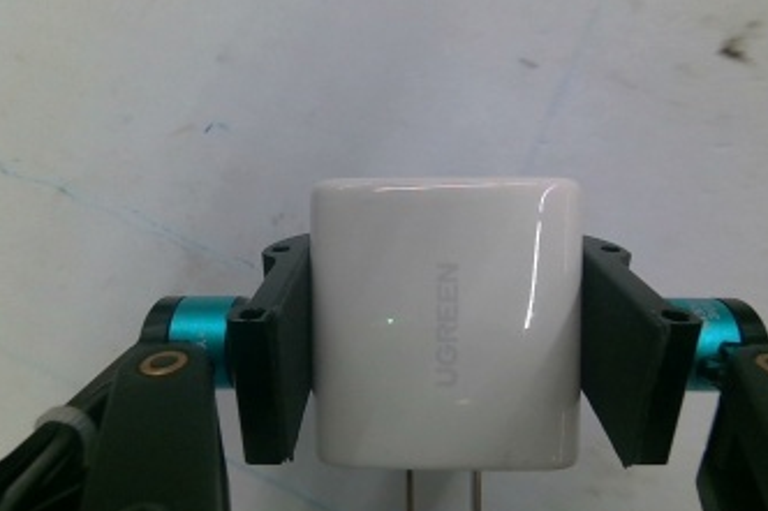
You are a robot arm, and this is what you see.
The breadth of the white charger is about 4.6 centimetres.
